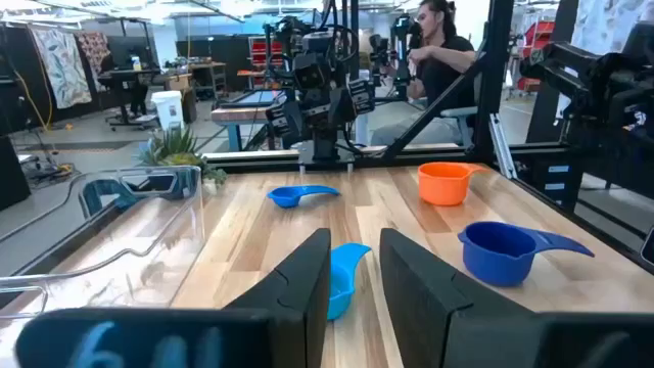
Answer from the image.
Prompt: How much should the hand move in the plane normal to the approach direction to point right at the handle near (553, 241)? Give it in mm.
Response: 236 right / 125 down

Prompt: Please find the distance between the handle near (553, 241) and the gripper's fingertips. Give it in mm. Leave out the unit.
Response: 348

